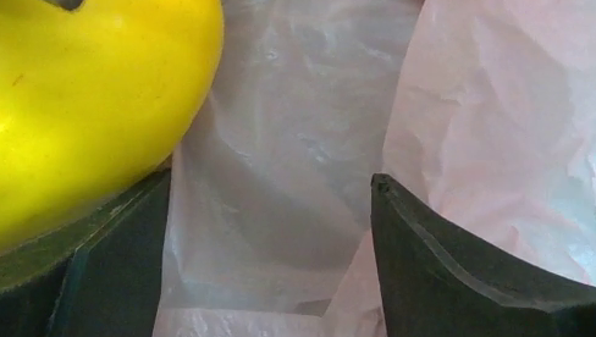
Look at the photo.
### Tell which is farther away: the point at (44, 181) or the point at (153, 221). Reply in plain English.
In this photo, of the point at (44, 181) and the point at (153, 221), the more distant one is the point at (153, 221).

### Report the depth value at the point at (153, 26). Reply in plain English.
The image puts the point at (153, 26) at a depth of 0.114 m.

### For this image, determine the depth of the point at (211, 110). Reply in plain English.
Judging by eye, the point at (211, 110) is 0.164 m from the camera.

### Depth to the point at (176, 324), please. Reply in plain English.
The image puts the point at (176, 324) at a depth of 0.158 m.

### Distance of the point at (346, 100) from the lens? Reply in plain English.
The point at (346, 100) has a depth from the camera of 0.172 m.

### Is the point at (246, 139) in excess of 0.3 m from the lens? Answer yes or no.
No.

